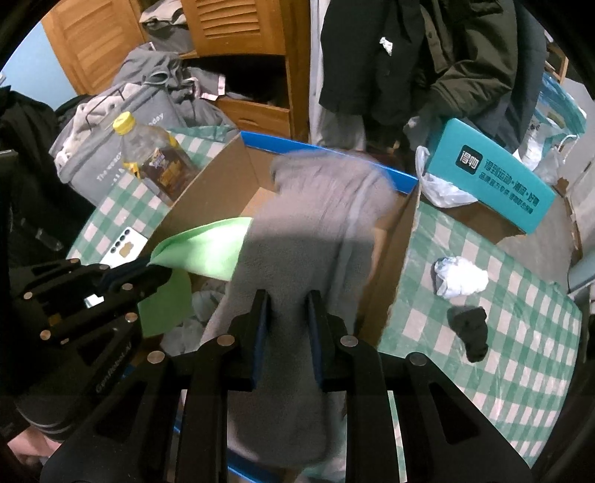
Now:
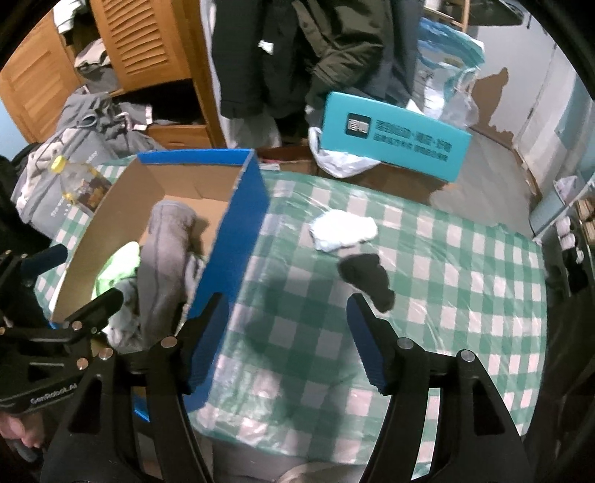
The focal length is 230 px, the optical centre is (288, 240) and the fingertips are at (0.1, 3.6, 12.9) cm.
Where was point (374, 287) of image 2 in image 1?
[476, 341]
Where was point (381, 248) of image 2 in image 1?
[481, 299]
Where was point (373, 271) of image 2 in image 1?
[479, 325]
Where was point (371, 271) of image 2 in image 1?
[478, 325]
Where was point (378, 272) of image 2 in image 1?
[482, 326]
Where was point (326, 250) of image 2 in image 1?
[445, 297]
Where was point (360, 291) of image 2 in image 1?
[459, 339]
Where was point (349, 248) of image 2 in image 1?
[461, 296]
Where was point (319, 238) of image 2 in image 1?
[447, 286]
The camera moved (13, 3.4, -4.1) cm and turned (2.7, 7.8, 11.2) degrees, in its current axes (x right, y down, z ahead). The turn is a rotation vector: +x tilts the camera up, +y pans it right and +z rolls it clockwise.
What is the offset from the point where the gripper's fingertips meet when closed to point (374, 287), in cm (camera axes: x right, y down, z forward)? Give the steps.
In image 1: (476, 341)
Lens distortion: too large to triangulate
Depth ≈ 27.1 cm
Right of the camera ≈ 10.9 cm
Down from the camera ≈ 6.0 cm
Offset = (right, down, depth) - fingertips = (10.9, 6.0, 27.1) - (0.1, 3.6, 12.9) = (10.8, 2.4, 14.2) cm
Would closing now pinch that exact spot? no
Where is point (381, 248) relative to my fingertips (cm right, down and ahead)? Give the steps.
In image 1: (481, 299)
Lens distortion: too large to triangulate
Depth ≈ 32.2 cm
Right of the camera ≈ 13.9 cm
Down from the camera ≈ 1.2 cm
Offset = (right, down, depth) - fingertips = (13.9, 1.2, 32.2) - (0.1, 3.6, 12.9) = (13.8, -2.4, 19.3) cm
Would closing now pinch that exact spot? no
